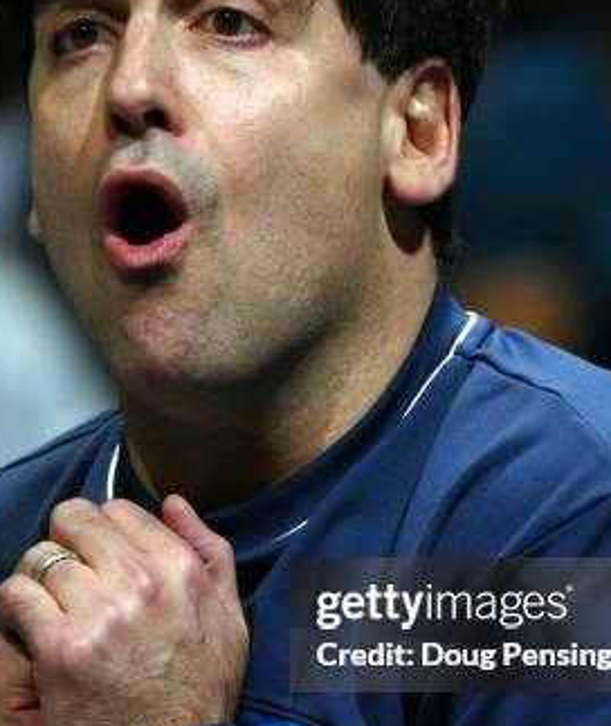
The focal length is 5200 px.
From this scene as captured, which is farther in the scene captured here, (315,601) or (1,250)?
(1,250)

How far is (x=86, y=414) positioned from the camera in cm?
804

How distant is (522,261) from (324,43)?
4.11 m

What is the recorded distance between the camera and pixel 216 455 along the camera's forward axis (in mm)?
4038

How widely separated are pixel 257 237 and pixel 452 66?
386 mm

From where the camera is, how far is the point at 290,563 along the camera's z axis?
3.84m

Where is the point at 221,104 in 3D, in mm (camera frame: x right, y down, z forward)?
(-62, -191, 3853)

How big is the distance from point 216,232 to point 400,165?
28 cm

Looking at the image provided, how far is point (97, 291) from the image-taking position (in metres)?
3.96

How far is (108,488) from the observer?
420 cm

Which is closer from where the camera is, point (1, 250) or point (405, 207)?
point (405, 207)

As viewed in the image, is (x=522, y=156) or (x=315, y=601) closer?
(x=315, y=601)

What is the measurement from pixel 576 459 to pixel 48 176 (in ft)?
1.79

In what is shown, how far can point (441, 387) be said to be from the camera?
13.1ft

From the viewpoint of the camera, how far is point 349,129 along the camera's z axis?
398 centimetres

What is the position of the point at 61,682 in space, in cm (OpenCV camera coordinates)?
(-17, 22, 358)

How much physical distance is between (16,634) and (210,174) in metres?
0.38

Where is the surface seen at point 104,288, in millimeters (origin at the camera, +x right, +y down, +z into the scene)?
(-152, -56, 3939)

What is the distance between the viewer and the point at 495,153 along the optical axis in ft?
26.7

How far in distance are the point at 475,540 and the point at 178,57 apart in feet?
1.45

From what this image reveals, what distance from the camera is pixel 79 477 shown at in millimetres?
4299
